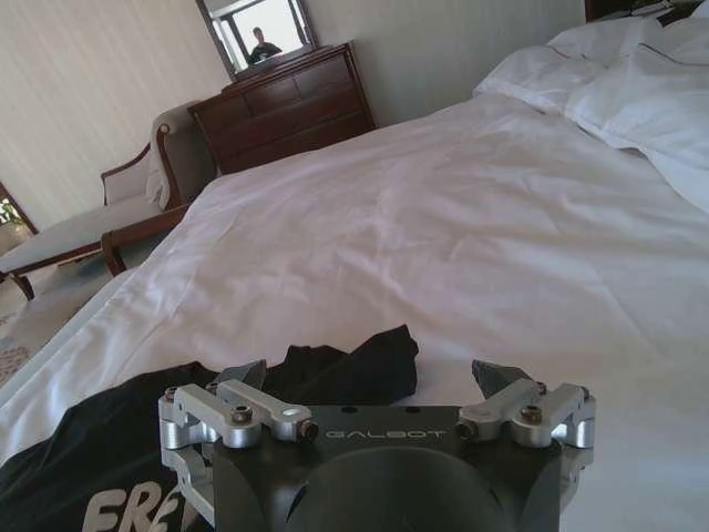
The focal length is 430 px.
Prompt: nearer the camera? the spot at (20, 362) or the spot at (298, 238)
a: the spot at (298, 238)
b: the spot at (20, 362)
Response: a

Prompt: How far is the spot at (20, 362) located from the spot at (298, 238)?
a: 4 ft
b: 1 ft
c: 8 ft
d: 2 ft
Response: c

Prompt: How much larger is the depth of the spot at (98, 193) than that of the spot at (180, 285)?
a: 10 ft
b: 16 ft
Response: a

Prompt: what is distance of the spot at (178, 164) to the camera
a: 5 ft
b: 2 ft
c: 10 ft
d: 3 ft
Response: c

Prompt: So how far away from us is the spot at (212, 162) in this picture?
a: 11 ft
b: 19 ft
Response: a

Prompt: Give the depth of the spot at (674, 213) relative to the camera. Answer in feet. Roughly is fine.
Response: 2 ft

Prompt: Measure the straight-line distance from the spot at (180, 285) to the spot at (98, 193).
a: 12 ft
b: 3 ft
c: 6 ft
Response: a

